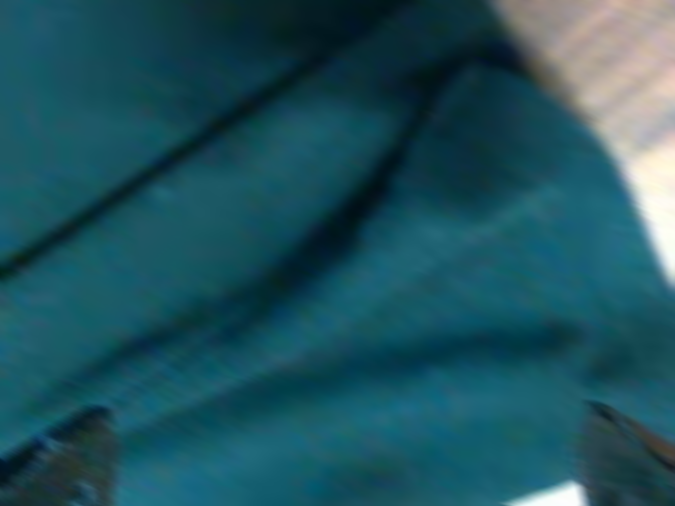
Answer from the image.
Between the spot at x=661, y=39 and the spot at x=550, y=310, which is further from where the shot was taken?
The spot at x=550, y=310.

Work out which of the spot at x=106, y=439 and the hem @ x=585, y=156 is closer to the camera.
The spot at x=106, y=439.

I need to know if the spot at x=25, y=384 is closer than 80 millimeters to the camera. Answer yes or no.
No.

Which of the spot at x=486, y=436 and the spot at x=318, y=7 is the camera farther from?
The spot at x=486, y=436.

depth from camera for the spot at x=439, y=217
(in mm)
151 millimeters.

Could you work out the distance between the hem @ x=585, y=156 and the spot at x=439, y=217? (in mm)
42 millimeters.

